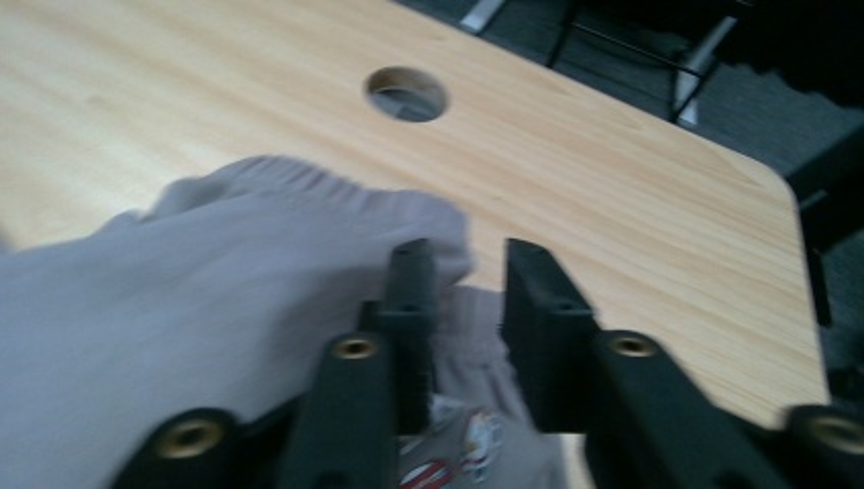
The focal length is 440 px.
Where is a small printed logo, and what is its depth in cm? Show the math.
Position in the image: (483, 435)
Endpoints: (463, 441), (499, 450)
Apparent size = √((499 − 463)² + (450 − 441)²) = 37 px
Physical size ≈ 1.3 cm
Depth = focal length × physical size / apparent size = 440 × 1.3 / 37 = 15.5 cm
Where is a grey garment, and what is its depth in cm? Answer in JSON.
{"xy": [172, 314], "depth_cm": 15.1}
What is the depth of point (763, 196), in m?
0.282
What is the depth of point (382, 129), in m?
0.241
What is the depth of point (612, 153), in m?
0.272
